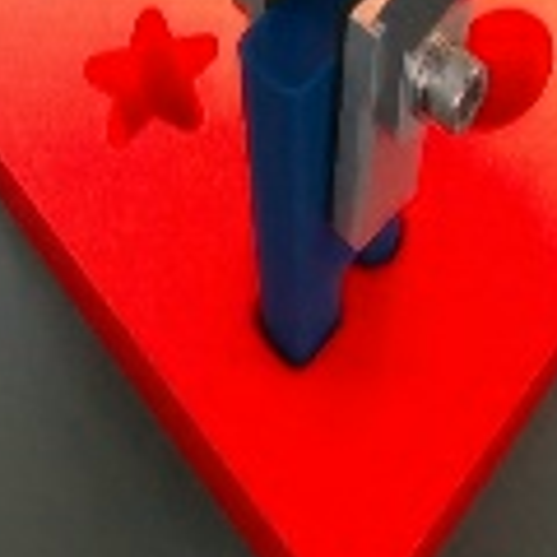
Which is nearest the camera out of the point at column 146, row 452 and the point at column 225, row 322? Reply in plain English.
Of the two, the point at column 146, row 452 and the point at column 225, row 322, the one nearest the camera is the point at column 225, row 322.
What depth does the camera see the point at column 109, row 382 at? A rough figure will do. Reply in plain English.
From where the picture was taken, the point at column 109, row 382 is about 22cm away.
When you look at this picture and think about how far things are from the camera, which would you say is nearer, the point at column 146, row 262 or the point at column 164, row 95? Reply in plain English.
Out of the point at column 146, row 262 and the point at column 164, row 95, closest to the camera is the point at column 146, row 262.
What's the z-distance of the point at column 387, row 452 from the camera? A rough figure will do. Reply in plain English.
From the viewpoint of this photo, the point at column 387, row 452 is 16cm away.
The point at column 313, row 364 — depth? A rough figure will do. Reply in plain English.
The camera depth at the point at column 313, row 364 is 17cm.
